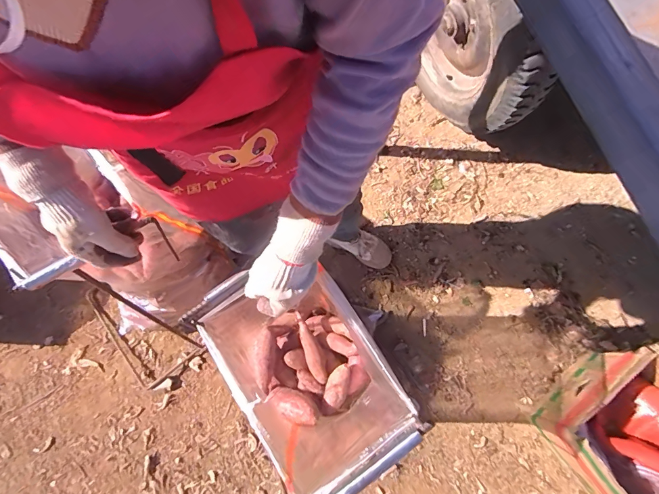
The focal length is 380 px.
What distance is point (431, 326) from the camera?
1.151 metres

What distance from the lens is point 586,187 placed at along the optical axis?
125.9 cm

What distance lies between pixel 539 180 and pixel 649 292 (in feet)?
1.522

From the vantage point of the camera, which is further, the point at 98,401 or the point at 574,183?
the point at 574,183

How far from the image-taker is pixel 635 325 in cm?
111.8

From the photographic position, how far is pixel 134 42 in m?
0.208

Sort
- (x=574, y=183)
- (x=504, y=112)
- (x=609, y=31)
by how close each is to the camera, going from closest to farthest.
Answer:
(x=609, y=31)
(x=504, y=112)
(x=574, y=183)

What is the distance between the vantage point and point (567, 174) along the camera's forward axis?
128.0cm

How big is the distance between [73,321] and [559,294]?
1498mm

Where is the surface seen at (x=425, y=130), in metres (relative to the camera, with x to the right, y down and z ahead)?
(0.342, -0.413, 1.340)

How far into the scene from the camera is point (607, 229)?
1212mm

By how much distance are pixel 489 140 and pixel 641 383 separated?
86.8cm

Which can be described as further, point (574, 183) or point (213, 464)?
point (574, 183)

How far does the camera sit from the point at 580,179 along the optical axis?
1271 mm

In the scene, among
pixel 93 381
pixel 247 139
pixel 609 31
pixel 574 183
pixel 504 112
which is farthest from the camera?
pixel 574 183

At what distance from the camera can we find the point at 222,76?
9.15 inches

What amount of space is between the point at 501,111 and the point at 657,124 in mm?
784

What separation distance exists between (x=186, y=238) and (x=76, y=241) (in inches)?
16.59

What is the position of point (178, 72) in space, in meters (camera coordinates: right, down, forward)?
(-0.094, -0.108, 0.235)

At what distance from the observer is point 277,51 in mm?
230

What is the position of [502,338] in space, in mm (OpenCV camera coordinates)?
(518, 273, 1133)

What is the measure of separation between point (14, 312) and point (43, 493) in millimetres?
538

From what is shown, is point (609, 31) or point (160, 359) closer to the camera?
point (609, 31)
